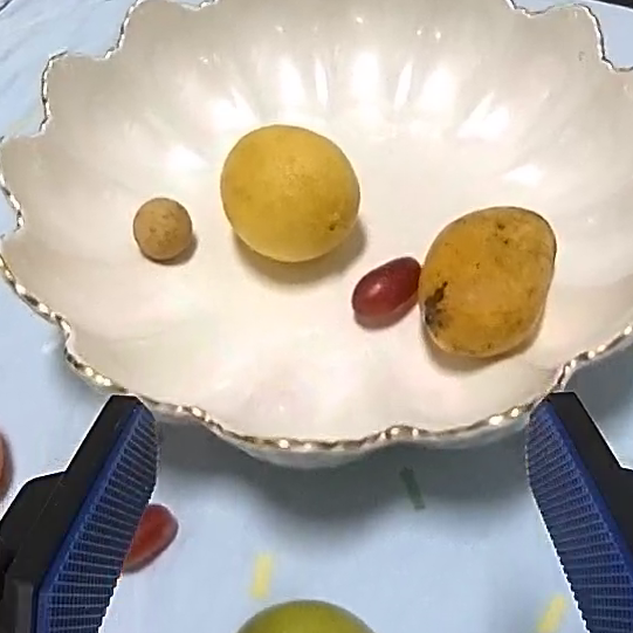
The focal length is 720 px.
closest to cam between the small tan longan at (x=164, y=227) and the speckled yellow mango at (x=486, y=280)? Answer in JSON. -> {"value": "speckled yellow mango"}
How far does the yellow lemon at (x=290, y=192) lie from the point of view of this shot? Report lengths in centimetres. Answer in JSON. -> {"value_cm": 27.2}
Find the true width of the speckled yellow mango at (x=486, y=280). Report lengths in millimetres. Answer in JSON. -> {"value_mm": 49}
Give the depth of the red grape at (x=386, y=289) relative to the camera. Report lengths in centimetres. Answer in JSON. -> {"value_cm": 27.5}
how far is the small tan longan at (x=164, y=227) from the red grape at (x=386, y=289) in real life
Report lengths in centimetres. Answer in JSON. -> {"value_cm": 9.7}
